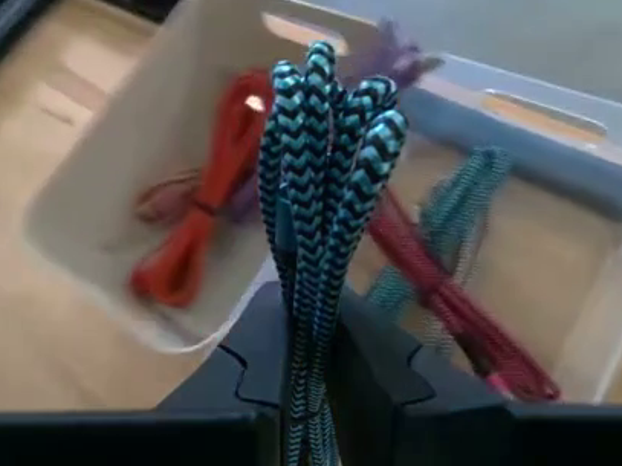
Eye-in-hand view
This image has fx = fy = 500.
Depth check: is the white bin near <109, 171> in front of pixel <549, 394> from the camera's point of view? Answer yes or no.
Answer: No
Tell me how far into the scene pixel <124, 338> sits, measured from the camera. No need to be exact.
Answer: About 304 mm
Looking at this photo, what's the depth of pixel <75, 69>? No need to be exact.
Answer: About 407 mm
Could you estimate how far pixel <335, 210> is from the camera? No need to be exact.
Answer: About 81 mm
Depth to pixel <541, 210>, please. No need to be exact.
Answer: About 282 mm
Pixel <442, 12> is how far from the camera? No need to be exact.
Answer: About 1402 mm
